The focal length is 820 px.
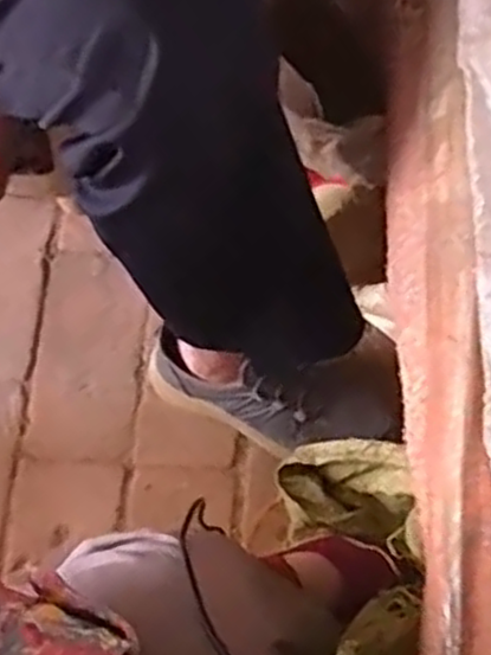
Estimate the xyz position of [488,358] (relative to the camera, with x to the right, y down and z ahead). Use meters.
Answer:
(0.108, 0.014, 0.360)

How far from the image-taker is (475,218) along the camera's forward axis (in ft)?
1.282

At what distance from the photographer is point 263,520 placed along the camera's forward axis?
2.767ft

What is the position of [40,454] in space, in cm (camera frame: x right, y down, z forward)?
(-21.3, 13.6, 87.8)

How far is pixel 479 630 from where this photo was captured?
1.022 ft

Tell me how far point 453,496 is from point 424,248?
0.145 meters

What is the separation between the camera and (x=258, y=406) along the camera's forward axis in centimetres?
81.8

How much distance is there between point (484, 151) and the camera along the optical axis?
0.401 metres

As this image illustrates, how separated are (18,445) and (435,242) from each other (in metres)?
0.593

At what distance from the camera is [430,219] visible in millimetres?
433

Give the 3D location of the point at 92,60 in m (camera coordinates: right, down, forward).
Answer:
(-0.075, -0.130, 0.452)

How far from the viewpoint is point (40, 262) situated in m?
0.971

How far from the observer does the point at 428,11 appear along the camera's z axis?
1.574 feet

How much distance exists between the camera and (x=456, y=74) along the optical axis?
17.03 inches
